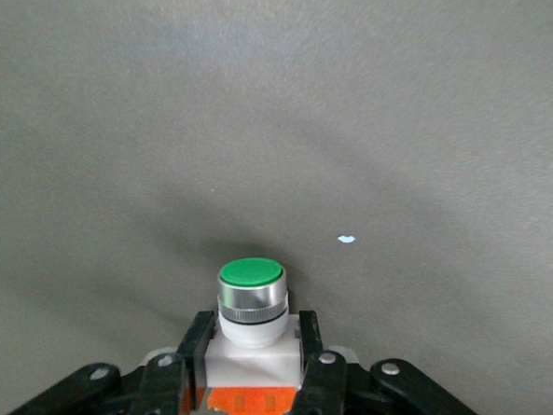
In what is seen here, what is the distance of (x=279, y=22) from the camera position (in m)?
0.137

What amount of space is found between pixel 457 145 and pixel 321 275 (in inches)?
3.08

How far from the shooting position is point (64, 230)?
0.544 feet

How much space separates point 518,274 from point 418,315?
0.046 metres

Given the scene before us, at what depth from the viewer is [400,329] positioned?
6.52 inches

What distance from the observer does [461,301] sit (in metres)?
0.160

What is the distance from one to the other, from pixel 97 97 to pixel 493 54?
0.513ft

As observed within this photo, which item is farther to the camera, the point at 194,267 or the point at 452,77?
the point at 194,267

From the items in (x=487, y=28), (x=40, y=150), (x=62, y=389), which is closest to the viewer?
(x=62, y=389)

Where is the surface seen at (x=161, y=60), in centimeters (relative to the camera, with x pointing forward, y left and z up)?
(14.3, 4.5, 5.8)

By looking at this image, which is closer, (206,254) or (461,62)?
(461,62)

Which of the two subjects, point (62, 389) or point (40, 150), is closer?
point (62, 389)

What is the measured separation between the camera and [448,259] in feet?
0.510

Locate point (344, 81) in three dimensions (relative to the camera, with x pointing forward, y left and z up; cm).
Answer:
(14.0, -2.6, 4.9)

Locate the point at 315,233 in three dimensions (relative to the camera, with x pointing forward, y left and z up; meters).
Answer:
(0.157, -0.017, -0.011)

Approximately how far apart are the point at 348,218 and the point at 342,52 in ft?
0.217

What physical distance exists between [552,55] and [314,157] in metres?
0.095

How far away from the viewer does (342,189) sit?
0.151 m

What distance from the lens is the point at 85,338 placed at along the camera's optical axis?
180 millimetres

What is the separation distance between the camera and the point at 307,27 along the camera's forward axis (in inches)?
5.37

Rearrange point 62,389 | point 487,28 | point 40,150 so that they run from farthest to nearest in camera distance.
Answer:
point 40,150
point 487,28
point 62,389

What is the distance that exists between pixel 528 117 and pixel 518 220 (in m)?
0.042

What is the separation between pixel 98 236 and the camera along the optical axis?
165mm
